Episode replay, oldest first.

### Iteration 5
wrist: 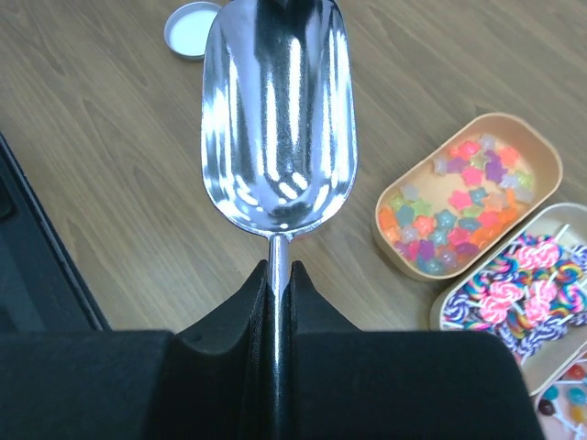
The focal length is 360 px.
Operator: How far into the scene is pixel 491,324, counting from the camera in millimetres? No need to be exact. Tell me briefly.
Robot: Roughly 323mm from the viewpoint.
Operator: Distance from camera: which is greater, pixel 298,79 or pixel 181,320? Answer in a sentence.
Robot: The farther one is pixel 181,320.
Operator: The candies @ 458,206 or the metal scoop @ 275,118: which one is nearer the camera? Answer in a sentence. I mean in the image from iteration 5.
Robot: The metal scoop sits closer.
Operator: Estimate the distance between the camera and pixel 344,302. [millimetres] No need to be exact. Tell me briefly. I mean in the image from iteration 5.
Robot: 360mm.

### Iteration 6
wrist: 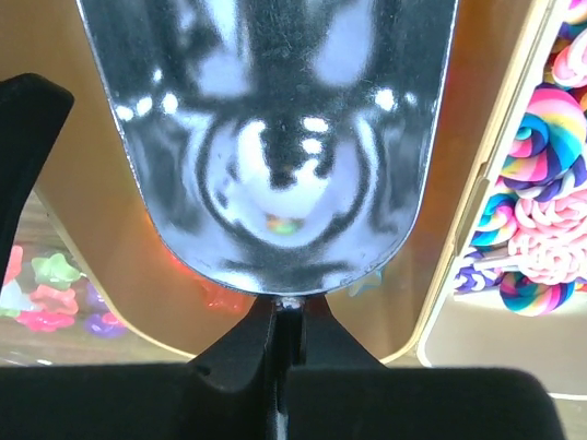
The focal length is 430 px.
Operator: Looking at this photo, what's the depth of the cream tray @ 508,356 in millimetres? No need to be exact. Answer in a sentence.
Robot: Its depth is about 165mm.
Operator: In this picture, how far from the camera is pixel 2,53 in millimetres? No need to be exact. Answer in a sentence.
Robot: It's about 92mm away.
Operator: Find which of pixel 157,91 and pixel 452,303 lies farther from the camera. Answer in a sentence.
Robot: It's pixel 452,303.

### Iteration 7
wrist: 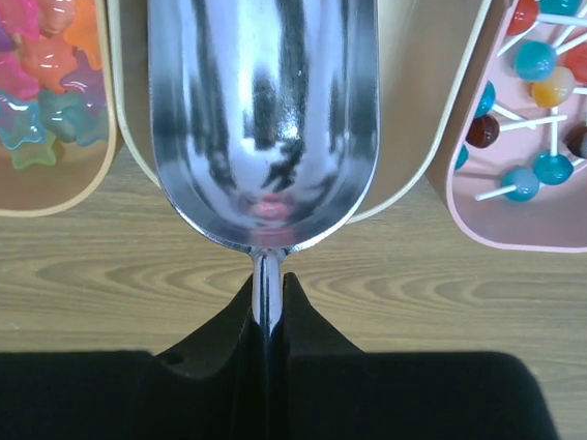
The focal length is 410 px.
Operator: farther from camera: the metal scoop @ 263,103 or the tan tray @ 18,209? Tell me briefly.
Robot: Farther: the tan tray
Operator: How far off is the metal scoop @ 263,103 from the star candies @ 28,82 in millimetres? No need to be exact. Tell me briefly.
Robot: approx 102mm
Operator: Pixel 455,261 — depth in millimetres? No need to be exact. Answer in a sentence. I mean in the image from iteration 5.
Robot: Pixel 455,261 sits about 348mm away.
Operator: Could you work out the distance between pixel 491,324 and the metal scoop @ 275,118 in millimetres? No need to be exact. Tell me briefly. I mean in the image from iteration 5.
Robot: Just about 300mm.
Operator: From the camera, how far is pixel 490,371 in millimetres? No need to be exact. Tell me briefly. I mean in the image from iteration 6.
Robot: Looks like 33mm.
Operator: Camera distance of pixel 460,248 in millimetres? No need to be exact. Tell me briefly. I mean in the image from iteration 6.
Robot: Somewhere near 102mm.
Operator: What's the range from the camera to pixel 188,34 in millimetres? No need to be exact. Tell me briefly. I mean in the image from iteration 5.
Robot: Roughly 460mm.
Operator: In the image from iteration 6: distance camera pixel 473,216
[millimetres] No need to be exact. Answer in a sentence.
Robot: I'd say 93mm.
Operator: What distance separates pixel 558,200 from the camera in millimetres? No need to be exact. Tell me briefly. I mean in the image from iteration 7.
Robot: About 183mm.
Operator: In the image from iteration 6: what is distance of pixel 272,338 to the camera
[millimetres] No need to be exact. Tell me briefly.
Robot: Depth: 94mm.
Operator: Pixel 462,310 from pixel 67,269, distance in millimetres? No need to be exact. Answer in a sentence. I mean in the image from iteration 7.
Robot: I'd say 223mm.
